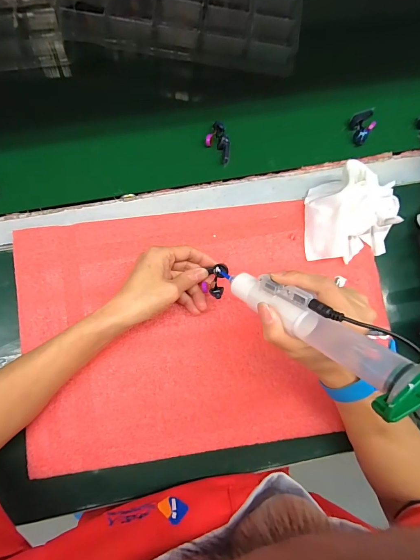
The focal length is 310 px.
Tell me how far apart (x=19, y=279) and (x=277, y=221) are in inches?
12.05

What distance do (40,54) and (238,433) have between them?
0.585 m

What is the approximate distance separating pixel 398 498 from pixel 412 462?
54 millimetres

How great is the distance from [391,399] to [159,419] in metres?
0.219

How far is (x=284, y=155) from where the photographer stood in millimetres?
826

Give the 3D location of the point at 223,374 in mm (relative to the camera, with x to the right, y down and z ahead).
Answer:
(13, 106, 339)

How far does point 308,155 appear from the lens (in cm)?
81.1

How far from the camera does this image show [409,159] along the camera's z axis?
45.3cm

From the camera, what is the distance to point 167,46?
1.405ft

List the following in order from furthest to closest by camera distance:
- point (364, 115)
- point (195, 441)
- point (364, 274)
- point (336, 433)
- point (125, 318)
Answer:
point (364, 115) → point (364, 274) → point (336, 433) → point (195, 441) → point (125, 318)

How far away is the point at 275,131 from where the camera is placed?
2.639 feet

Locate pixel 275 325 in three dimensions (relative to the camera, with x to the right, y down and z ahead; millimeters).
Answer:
(49, 38, 251)

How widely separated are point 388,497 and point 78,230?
1.453 feet

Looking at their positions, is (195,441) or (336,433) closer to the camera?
(195,441)

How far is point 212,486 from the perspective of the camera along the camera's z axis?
0.963 ft

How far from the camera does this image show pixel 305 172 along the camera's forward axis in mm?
429

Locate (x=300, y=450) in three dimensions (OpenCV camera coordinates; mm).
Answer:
(99, 191, 342)

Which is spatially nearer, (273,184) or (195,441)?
(195,441)

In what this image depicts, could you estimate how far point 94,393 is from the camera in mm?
310

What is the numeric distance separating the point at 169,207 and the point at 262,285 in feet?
0.567

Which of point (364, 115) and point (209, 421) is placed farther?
point (364, 115)

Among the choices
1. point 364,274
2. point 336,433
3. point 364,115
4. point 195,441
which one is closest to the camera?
point 195,441

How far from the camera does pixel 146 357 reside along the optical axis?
329 millimetres
